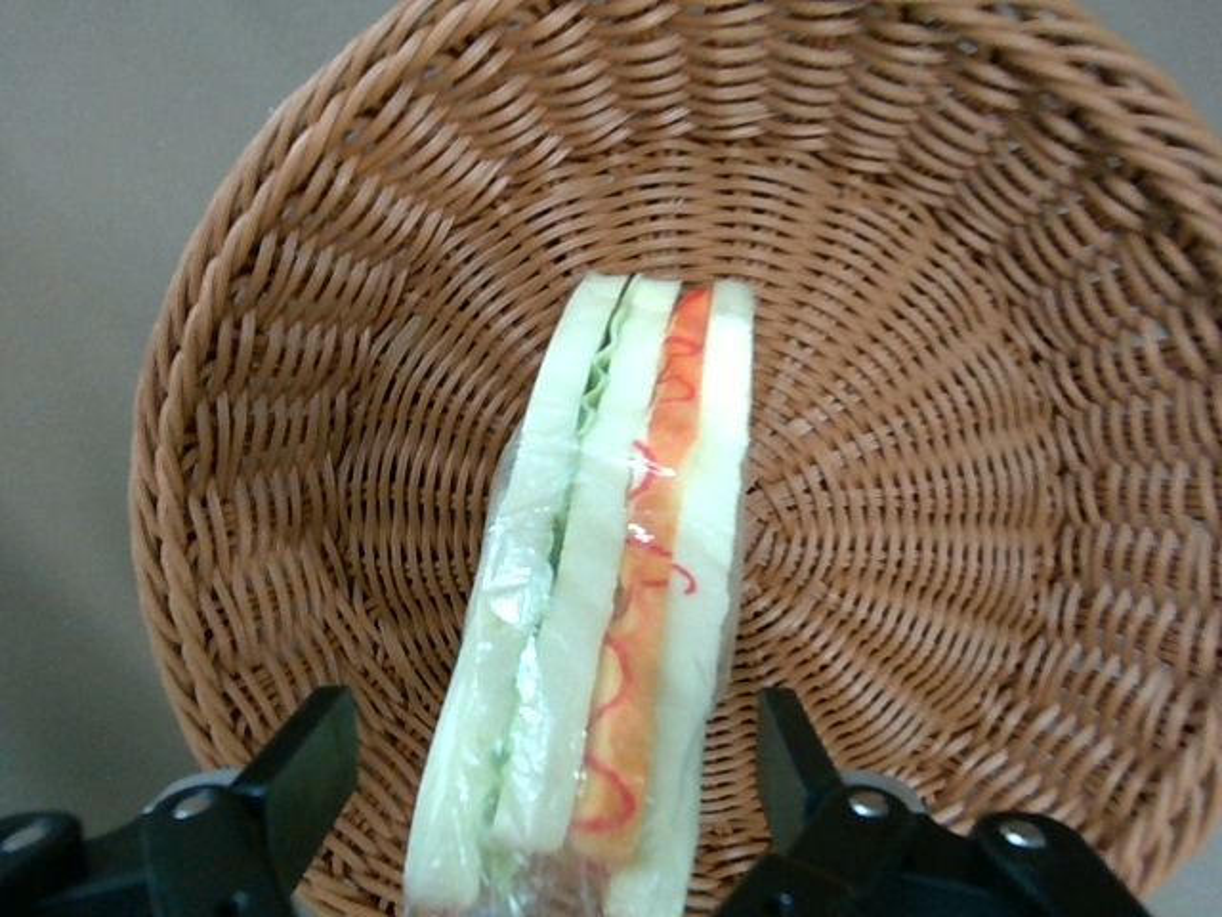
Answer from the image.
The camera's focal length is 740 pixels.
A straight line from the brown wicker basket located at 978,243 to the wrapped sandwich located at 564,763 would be one hundred eighty-one millimetres long.
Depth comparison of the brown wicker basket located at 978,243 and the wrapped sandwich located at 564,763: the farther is the brown wicker basket.
